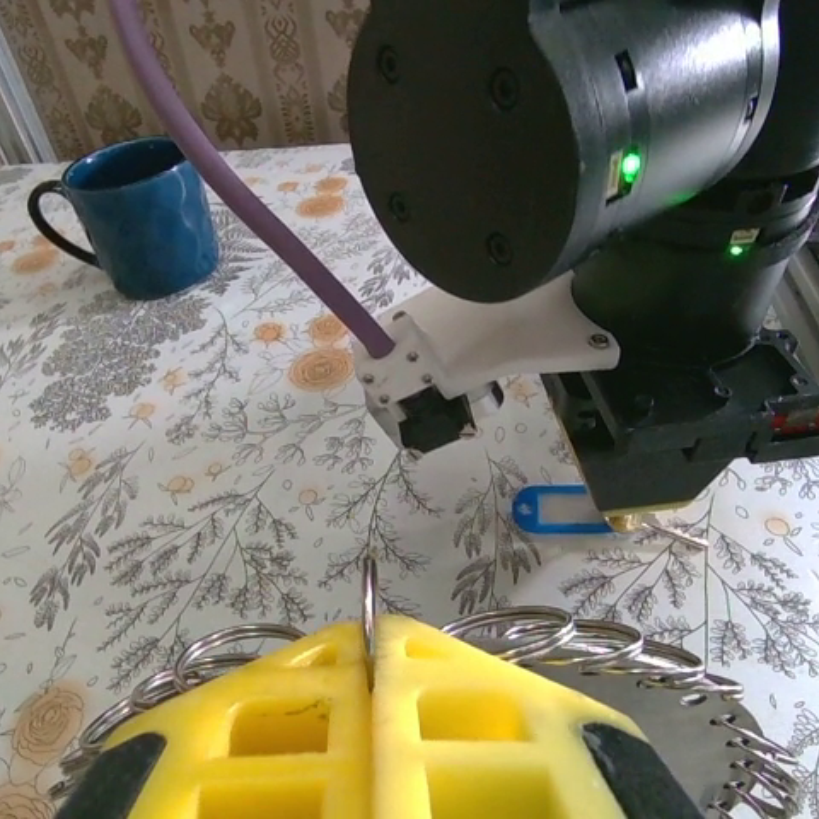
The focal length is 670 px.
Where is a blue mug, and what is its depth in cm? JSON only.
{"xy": [137, 195], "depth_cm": 41.3}
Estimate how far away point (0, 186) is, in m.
0.685
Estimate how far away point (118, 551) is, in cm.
30.6
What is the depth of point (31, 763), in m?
0.239
